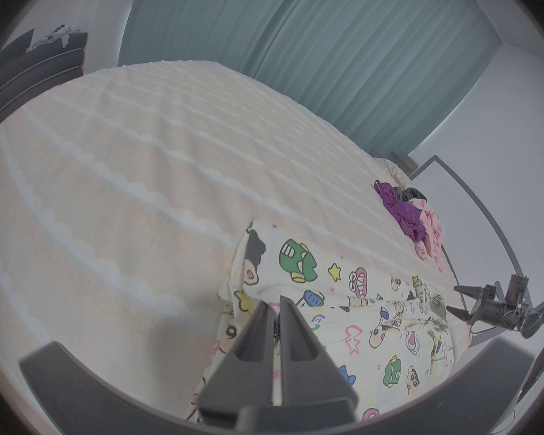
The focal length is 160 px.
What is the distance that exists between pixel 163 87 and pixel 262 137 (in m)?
0.29

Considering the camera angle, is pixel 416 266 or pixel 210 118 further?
pixel 416 266

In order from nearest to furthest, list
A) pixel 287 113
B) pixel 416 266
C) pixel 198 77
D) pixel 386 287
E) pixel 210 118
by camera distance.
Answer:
pixel 386 287, pixel 210 118, pixel 416 266, pixel 198 77, pixel 287 113

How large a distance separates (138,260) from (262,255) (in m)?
0.11

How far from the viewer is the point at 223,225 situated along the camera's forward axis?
0.16 meters

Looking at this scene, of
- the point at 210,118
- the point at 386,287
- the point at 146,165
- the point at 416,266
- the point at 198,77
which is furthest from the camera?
the point at 198,77

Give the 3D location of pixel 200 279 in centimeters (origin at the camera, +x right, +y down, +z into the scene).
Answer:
(-5.9, 5.1, 12.1)

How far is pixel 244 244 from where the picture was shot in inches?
6.14

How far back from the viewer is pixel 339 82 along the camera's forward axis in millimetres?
1005

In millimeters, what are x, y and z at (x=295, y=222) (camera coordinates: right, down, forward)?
(31, 7, 213)

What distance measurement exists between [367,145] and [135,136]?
5.817 ft

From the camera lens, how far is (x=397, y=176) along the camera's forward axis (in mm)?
1004

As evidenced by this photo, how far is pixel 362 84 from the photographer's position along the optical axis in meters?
0.97

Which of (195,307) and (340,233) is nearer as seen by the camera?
(195,307)

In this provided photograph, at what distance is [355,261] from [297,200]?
0.13 metres

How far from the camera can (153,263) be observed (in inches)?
4.27

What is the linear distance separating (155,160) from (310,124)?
687 mm

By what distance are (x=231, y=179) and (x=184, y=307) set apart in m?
0.16

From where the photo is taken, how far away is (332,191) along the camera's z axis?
33.6 centimetres

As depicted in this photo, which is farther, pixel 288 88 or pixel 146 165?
pixel 288 88

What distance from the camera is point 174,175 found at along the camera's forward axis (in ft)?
0.54

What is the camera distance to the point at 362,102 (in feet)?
3.56

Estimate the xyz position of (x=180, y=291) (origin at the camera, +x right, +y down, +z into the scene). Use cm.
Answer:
(-7.1, 5.7, 10.8)
